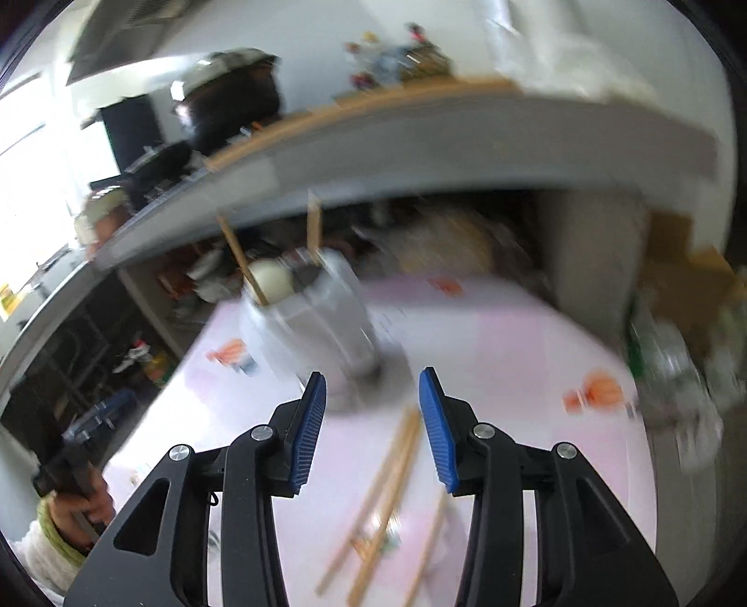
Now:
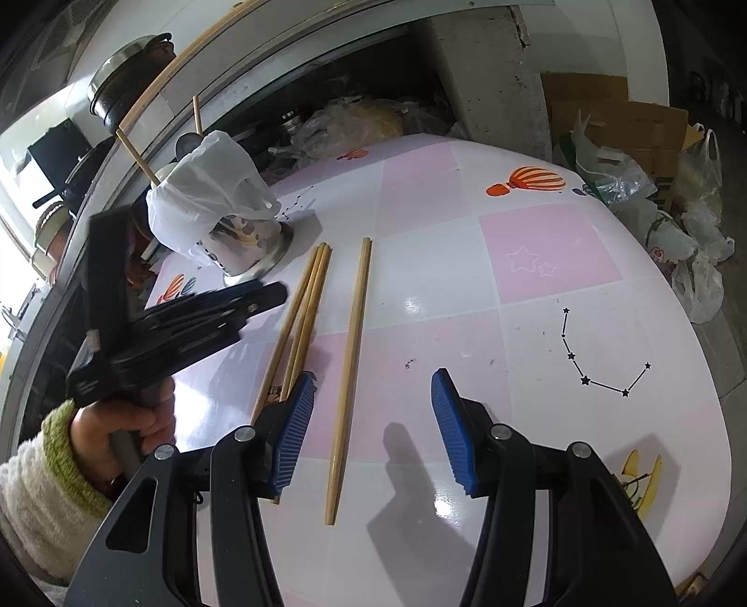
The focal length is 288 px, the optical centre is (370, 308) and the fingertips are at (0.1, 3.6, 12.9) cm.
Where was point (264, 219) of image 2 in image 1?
[364, 360]
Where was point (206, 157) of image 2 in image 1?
[330, 305]
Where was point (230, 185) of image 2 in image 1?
[346, 337]
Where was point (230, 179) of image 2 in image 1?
[347, 330]
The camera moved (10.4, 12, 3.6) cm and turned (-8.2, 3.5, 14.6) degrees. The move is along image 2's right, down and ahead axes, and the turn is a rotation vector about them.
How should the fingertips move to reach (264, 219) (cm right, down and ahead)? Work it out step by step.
In image 1: (364, 360)
Lens distortion: too large to triangulate
Depth: about 30.0 cm
Right of the camera: about -12.0 cm
Down from the camera: about -10.1 cm
Offset = (right, down, depth) - fingertips = (-12.0, -10.1, 30.0) - (0.1, 3.6, 12.9) = (-12.1, -13.7, 17.1) cm
Would closing now pinch that exact spot? no
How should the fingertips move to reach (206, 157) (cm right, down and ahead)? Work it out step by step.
In image 1: (330, 305)
Lens distortion: too large to triangulate
Depth: about 21.8 cm
Right of the camera: about -16.0 cm
Down from the camera: about -14.8 cm
Offset = (right, down, depth) - fingertips = (-16.0, -14.8, 21.8) - (0.1, 3.6, 12.9) = (-16.1, -18.4, 8.9) cm
Would closing now pinch that exact spot? no
